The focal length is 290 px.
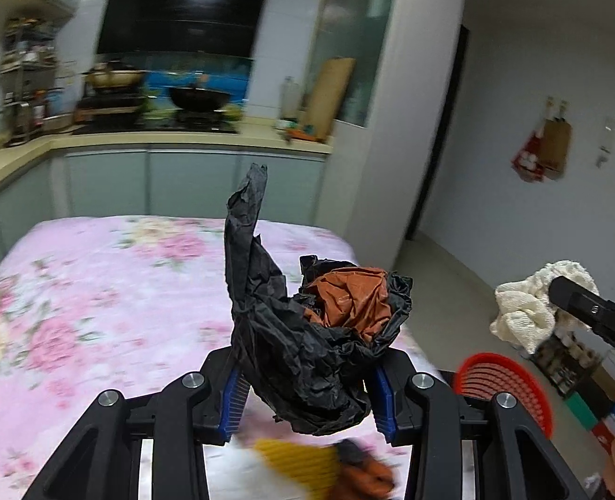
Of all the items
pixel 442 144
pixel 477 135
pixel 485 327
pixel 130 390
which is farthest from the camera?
pixel 442 144

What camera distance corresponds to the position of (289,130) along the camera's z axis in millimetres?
1215

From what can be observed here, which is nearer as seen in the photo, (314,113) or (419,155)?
(419,155)

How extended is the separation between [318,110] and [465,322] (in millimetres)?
1460

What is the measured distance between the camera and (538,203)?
1458mm

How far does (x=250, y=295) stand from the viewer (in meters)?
0.08

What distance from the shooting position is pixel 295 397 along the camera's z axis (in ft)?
0.24

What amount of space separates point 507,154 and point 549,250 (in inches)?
29.10

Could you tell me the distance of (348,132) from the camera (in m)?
1.06

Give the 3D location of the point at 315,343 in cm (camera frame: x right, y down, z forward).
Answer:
(0.2, 2.4, 7.2)

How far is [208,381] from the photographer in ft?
0.22

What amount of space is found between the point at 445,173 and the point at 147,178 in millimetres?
2198

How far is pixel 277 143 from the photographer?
1.10 m

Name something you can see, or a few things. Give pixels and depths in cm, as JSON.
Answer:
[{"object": "floral-covered table", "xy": [84, 320], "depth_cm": 26.7}, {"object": "white column", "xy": [399, 132], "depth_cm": 97.0}, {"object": "kitchen counter", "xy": [192, 137], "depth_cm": 97.0}]

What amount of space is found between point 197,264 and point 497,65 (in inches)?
95.79

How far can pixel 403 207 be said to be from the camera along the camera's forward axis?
1.16 metres

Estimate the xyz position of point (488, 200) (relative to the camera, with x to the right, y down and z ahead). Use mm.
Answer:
(1356, -380, 1850)

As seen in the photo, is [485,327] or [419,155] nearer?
[419,155]
